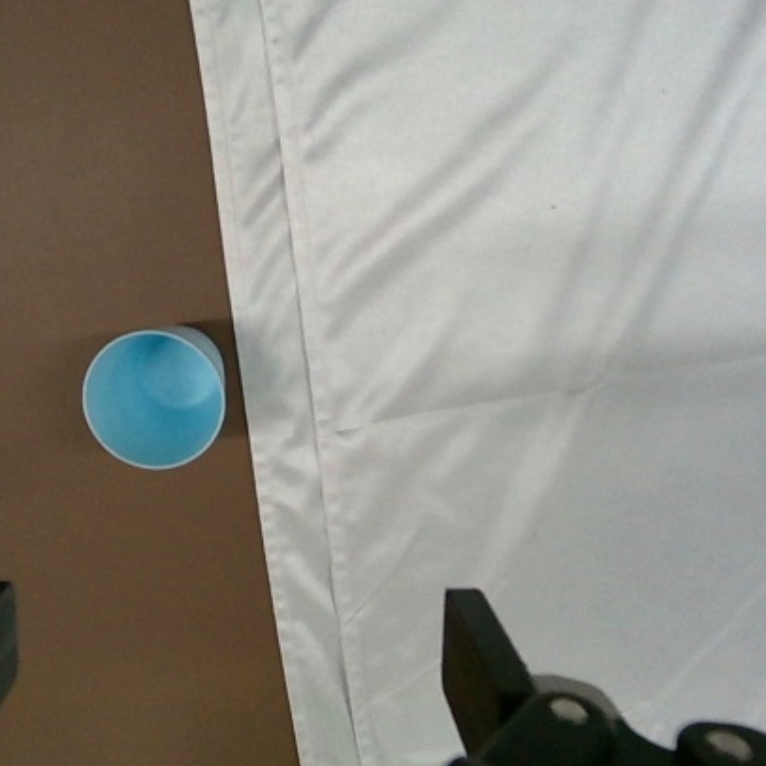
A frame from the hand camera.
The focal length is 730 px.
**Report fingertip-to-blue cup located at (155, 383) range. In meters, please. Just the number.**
0.315

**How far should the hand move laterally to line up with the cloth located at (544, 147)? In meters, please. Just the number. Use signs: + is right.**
0.170

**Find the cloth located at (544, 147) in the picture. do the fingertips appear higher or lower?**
lower

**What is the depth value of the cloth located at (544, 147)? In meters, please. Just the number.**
0.434

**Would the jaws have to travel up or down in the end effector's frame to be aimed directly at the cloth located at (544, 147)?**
up

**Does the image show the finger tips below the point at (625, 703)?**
no

